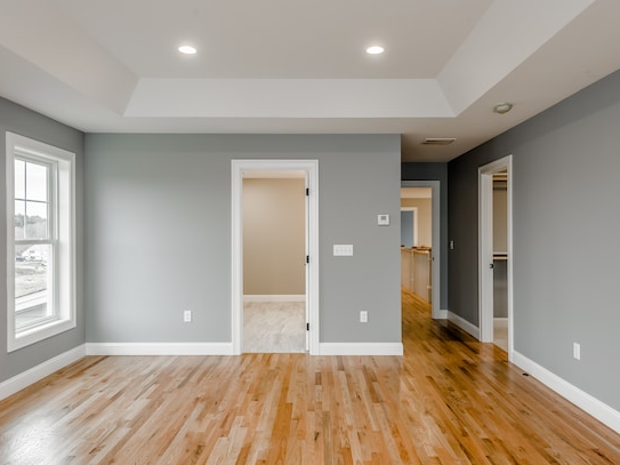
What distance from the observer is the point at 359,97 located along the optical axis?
3823 mm

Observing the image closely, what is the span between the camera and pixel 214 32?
2911mm

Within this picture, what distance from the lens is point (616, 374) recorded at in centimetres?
276

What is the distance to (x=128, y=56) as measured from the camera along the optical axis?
131 inches

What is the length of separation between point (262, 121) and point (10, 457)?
3159mm

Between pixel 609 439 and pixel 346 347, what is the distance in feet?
7.94

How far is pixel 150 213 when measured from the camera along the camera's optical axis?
4.57 m

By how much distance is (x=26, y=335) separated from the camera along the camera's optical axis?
3.66 m

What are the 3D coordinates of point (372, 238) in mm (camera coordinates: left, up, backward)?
(-695, -63, -4521)

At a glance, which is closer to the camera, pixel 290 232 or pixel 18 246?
pixel 18 246

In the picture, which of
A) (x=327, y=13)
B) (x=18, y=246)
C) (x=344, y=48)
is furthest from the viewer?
(x=18, y=246)

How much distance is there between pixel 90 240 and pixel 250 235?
3.75 m

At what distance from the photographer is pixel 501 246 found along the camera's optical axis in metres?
6.63

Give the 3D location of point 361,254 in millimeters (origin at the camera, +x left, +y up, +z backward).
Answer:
(-569, -240, -4526)

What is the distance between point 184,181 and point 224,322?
1626 millimetres

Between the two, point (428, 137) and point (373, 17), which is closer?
point (373, 17)

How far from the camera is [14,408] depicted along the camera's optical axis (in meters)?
3.18

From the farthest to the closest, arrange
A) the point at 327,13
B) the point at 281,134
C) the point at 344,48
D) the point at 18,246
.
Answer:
the point at 281,134 > the point at 18,246 > the point at 344,48 > the point at 327,13

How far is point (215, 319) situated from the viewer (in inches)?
179

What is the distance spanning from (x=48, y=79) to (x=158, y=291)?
2391 millimetres

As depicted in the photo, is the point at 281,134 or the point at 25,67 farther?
the point at 281,134

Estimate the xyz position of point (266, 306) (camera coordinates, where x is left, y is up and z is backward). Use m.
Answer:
(0.80, -1.37, -7.60)

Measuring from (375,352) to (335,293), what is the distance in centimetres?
79
